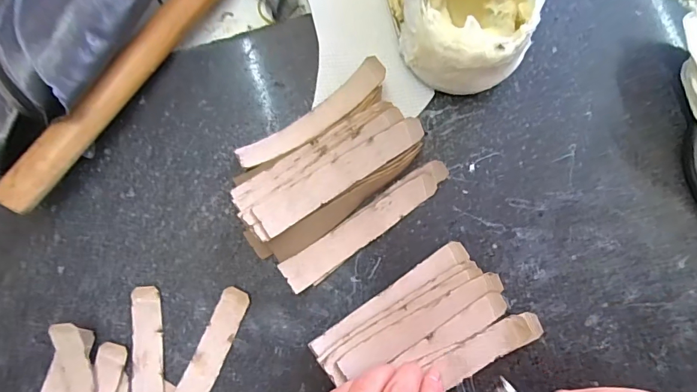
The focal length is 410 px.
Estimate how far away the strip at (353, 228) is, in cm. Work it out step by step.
Edge pixels: (287, 282), (447, 169)
Actual size ≈ 13.1 cm
Size in the image = √((447 − 287)² + (282 − 169)²) = 196 px
Depth = focal length × actual size / size in the image = 410 × 13.1 / 196 = 27.4 cm
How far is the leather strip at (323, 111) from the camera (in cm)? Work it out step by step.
Edge pixels: (242, 167), (384, 66)
Actual size ≈ 11.6 cm
Size in the image = √((384 − 242)² + (167 − 66)²) = 174 px
Depth = focal length × actual size / size in the image = 410 × 11.6 / 174 = 27.3 cm
